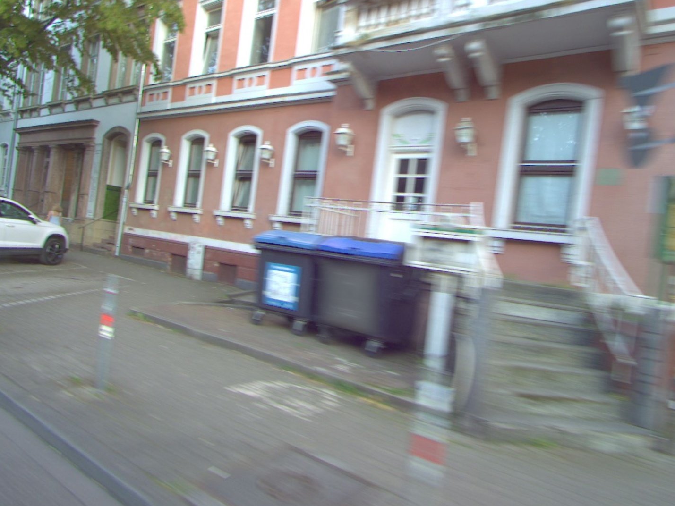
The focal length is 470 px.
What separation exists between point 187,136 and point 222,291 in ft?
18.2

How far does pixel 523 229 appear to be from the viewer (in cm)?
733

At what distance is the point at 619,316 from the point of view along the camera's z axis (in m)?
5.00

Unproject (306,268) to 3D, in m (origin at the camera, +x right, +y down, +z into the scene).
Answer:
(-0.41, 0.21, 6.55)

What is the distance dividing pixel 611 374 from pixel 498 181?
3833 millimetres

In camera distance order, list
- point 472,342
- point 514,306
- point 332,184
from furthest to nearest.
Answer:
point 332,184 → point 514,306 → point 472,342

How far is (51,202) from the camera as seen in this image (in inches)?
798

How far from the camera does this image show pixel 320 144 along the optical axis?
37.7 feet

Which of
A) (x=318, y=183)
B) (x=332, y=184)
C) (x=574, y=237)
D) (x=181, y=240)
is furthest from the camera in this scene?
(x=181, y=240)

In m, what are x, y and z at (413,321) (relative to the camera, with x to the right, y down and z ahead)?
(1.06, 0.91, 6.37)

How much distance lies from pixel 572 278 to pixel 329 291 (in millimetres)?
3539

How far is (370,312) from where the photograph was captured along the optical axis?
19.0ft

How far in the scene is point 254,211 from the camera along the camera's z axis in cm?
1229

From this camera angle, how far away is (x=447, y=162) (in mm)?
8098

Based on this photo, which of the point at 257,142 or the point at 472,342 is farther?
the point at 257,142

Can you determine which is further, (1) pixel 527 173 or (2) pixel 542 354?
(1) pixel 527 173

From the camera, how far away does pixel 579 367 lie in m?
4.56

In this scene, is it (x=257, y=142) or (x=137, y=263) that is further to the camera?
(x=137, y=263)

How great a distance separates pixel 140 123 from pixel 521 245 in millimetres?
13772

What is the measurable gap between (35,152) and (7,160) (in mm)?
3455

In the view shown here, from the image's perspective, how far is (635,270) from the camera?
6175 mm

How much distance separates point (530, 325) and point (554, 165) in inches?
129

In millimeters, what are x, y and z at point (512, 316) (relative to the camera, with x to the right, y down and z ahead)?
(2002, 705, 5161)
